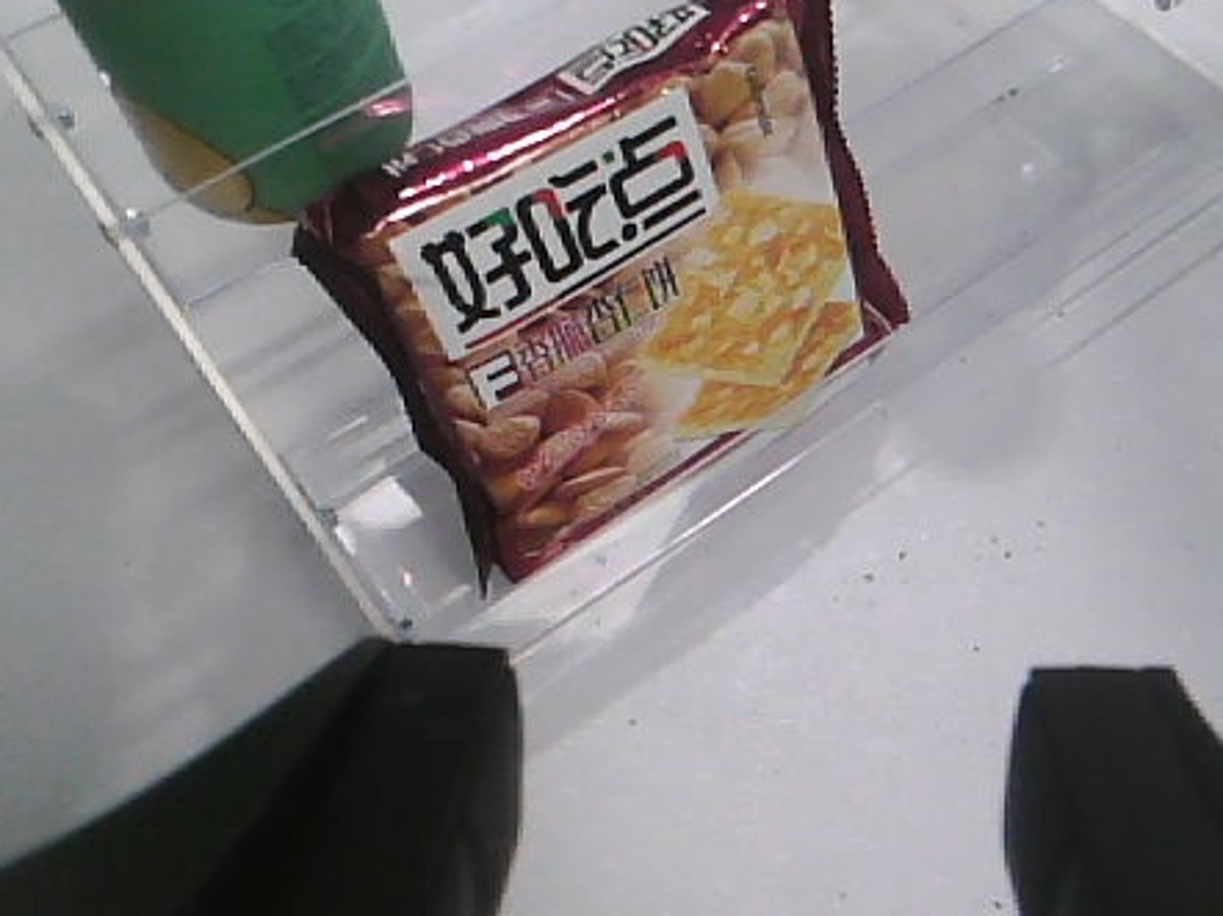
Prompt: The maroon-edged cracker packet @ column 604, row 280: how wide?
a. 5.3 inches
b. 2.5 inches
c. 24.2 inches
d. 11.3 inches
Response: a

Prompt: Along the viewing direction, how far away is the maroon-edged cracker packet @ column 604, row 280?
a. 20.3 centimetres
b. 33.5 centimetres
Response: b

